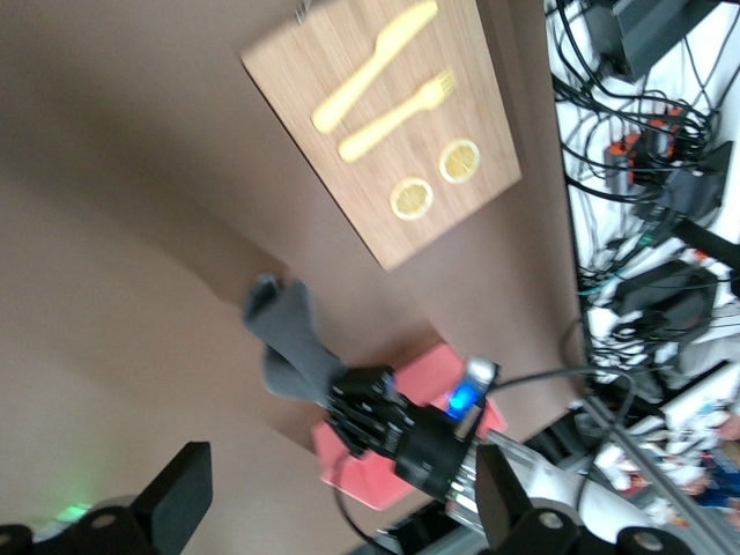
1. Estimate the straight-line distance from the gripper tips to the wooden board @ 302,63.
0.39 meters
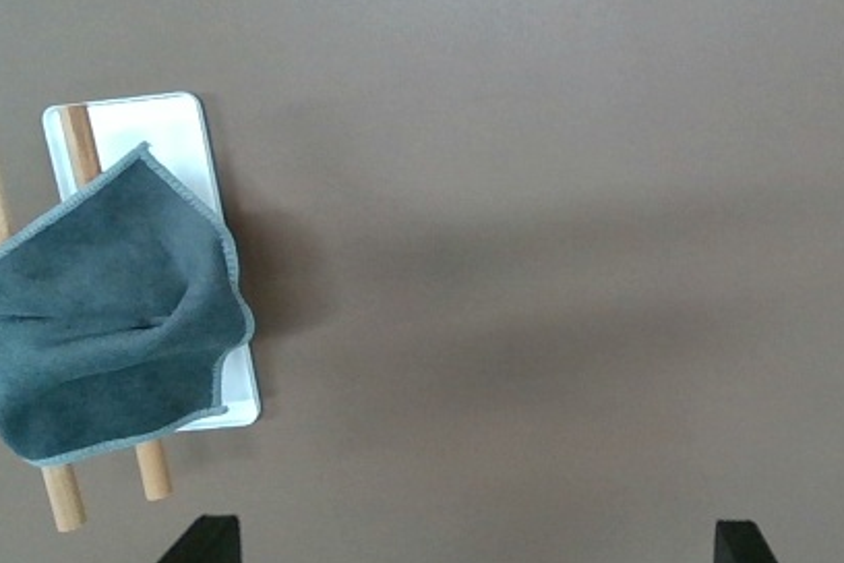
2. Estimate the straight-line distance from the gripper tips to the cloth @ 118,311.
0.34 meters
